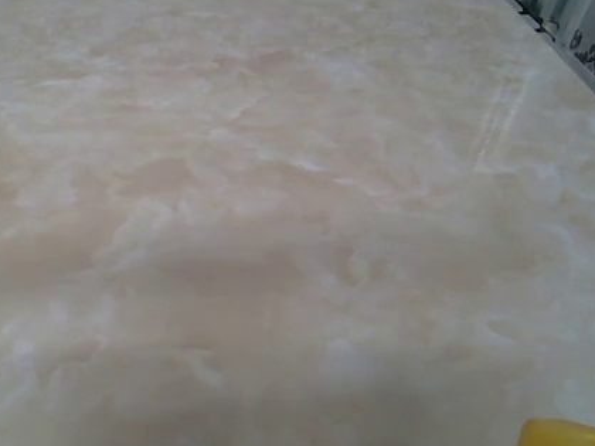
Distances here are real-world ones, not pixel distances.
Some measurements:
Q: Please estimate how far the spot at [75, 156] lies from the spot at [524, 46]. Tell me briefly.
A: They're about 294 millimeters apart.
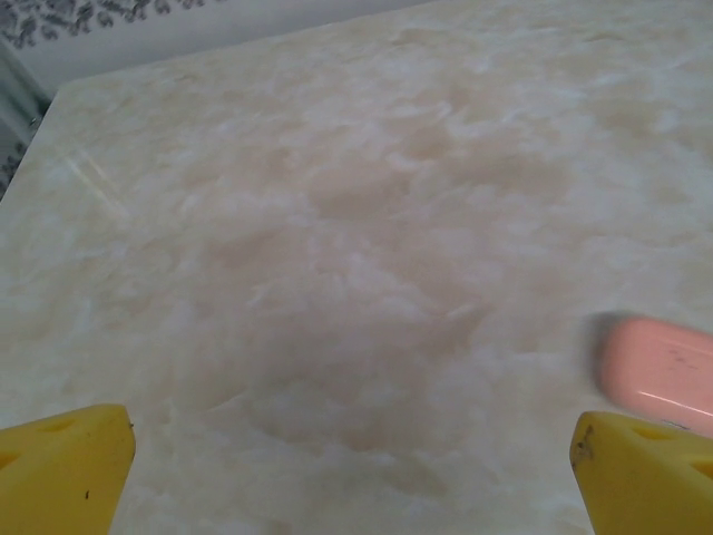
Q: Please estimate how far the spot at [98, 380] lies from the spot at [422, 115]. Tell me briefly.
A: They're about 280 millimeters apart.
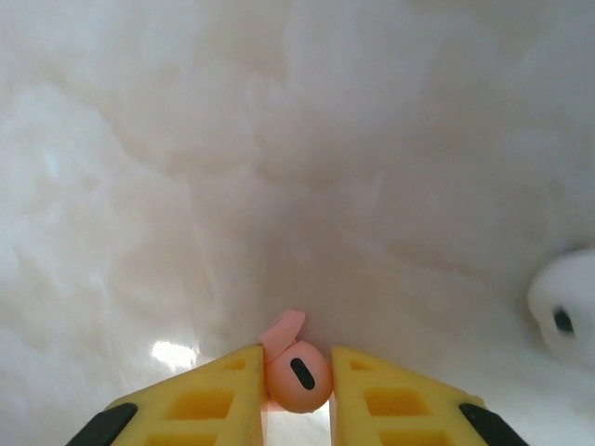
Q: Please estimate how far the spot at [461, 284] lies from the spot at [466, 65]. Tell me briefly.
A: They're about 49 millimeters apart.
